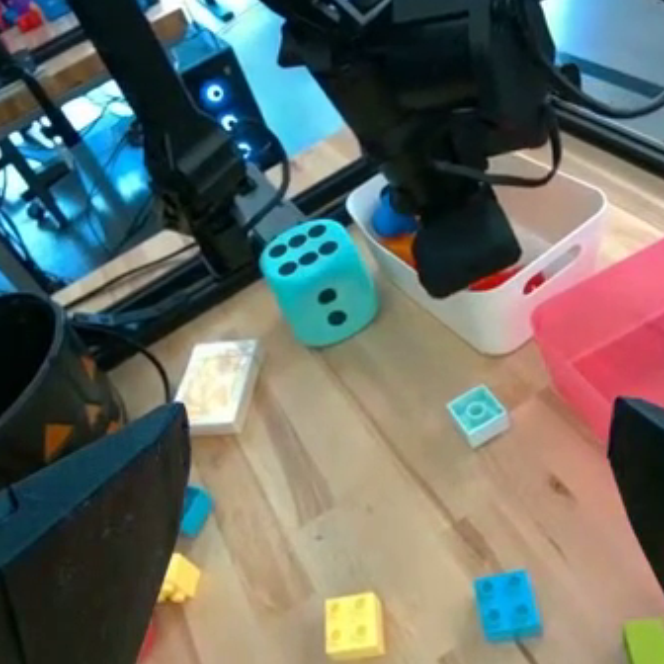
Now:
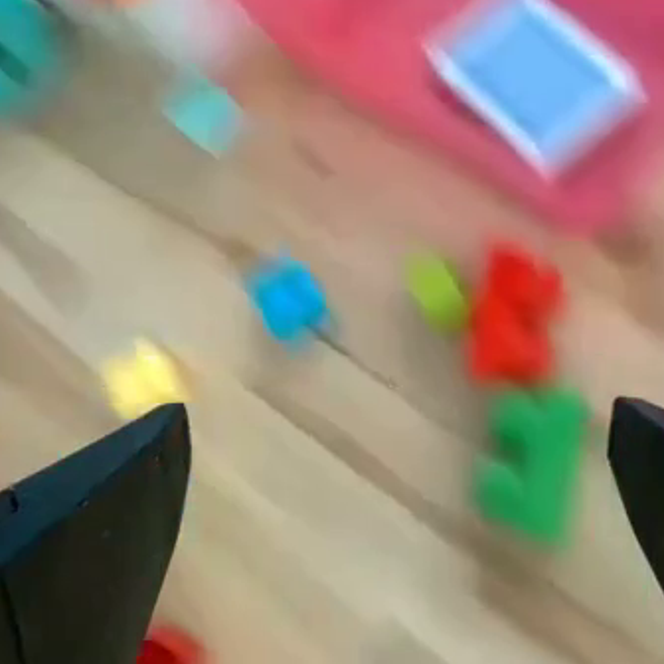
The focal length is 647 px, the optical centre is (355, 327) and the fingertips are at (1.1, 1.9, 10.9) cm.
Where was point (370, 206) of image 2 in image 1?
[602, 546]
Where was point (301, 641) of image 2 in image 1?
out of view
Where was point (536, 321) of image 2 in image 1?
out of view
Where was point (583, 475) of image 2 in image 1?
out of view
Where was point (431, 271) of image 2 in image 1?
[655, 642]
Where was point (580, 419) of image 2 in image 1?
out of view
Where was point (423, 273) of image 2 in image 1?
[645, 639]
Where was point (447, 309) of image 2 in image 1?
out of view
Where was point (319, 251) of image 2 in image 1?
[544, 568]
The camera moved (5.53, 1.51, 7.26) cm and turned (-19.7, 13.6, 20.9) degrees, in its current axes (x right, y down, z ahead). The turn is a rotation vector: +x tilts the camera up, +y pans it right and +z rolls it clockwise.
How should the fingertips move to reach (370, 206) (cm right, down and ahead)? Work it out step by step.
Match in image 1: (602, 546)
Lens distortion: small
With the camera's turn undone = (602, 546) rotated by (19.7, -13.6, -20.9) degrees = (451, 248)
Parallax in x = 451 - 370 = 81 px
Pixels from centre = 451 - 355 = 96 px
Depth = (focal length * move right - pixels from centre * move ahead) / parallax = (647 * 5.53 - 96 * 7.26) / 81 = (3577.91 - 696.96) / 81 = 2880.95 / 81 = 35.6 cm
Right of the camera = (x - centre x) * depth / focal length = (370 - 355) * 35.6 / 647 = 0.8 cm
Down from the camera = (y - centre y) * depth / focal length = (206 - 327) * 35.6 / 647 = -6.7 cm
Offset = (right, down, depth) - fingertips = (0.8, -6.7, 35.6) - (1.1, 1.9, 10.9) = (-0.3, -8.6, 24.7) cm
Would the fingertips close on that exact spot? no
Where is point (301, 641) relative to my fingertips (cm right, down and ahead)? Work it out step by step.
Match in image 1: out of view, so can't triangulate
Depth by eye: about 30.5 cm
Right of the camera = (x - centre x) * depth / focal length = (301 - 355) * 30.5 / 647 = -2.5 cm
Down from the camera = (y - centre y) * depth / focal length = (641 - 327) * 30.5 / 647 = 14.8 cm
Offset = (right, down, depth) - fingertips = (-2.5, 14.8, 30.5) - (1.1, 1.9, 10.9) = (-3.6, 12.9, 19.6) cm
Would the fingertips close on that exact spot? no
